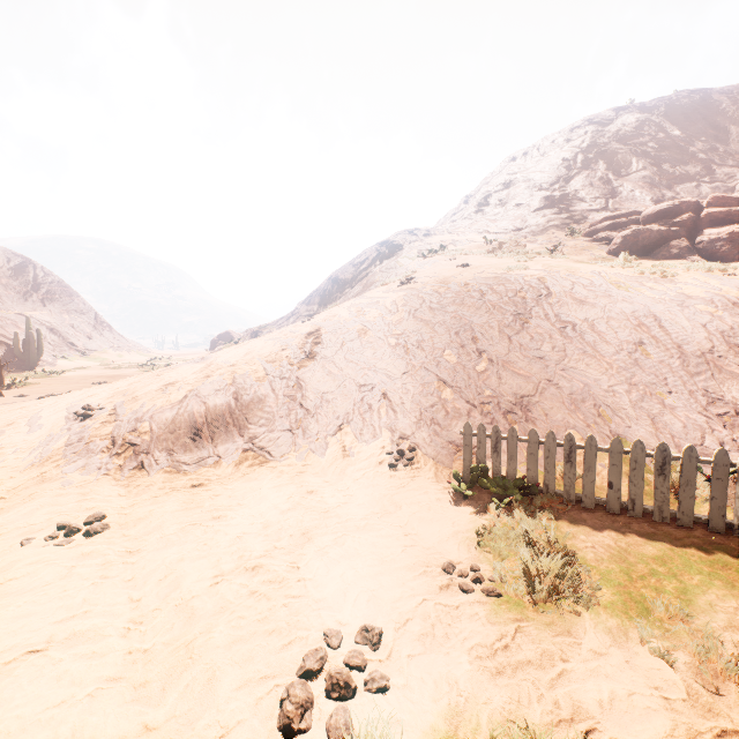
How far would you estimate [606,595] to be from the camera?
341 cm

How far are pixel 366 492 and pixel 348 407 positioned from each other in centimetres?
247

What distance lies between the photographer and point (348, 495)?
559 centimetres

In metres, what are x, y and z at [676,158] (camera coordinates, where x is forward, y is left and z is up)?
(28.78, -23.88, 16.41)

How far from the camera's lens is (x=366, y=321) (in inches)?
426

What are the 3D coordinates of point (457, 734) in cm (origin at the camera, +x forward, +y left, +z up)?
(223, -53, -220)

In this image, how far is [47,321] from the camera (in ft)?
127

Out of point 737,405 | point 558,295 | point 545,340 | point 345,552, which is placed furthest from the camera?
point 558,295

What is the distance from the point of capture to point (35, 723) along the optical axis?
7.64ft

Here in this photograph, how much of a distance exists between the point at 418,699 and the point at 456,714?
25 centimetres

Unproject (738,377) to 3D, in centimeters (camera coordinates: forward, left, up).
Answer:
(745, -743, -15)

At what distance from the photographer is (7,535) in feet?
15.1

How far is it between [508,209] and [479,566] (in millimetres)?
31142

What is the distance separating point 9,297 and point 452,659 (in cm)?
5252

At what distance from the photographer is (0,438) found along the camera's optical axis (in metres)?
7.29

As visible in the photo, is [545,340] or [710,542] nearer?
[710,542]

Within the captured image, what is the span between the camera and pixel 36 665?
108 inches

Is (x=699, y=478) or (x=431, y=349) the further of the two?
(x=431, y=349)

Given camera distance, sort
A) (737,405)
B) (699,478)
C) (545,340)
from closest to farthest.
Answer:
(699,478) < (737,405) < (545,340)

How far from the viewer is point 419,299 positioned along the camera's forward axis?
37.8ft

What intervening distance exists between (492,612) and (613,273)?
11.9 metres

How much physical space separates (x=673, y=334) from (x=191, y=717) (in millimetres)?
10540
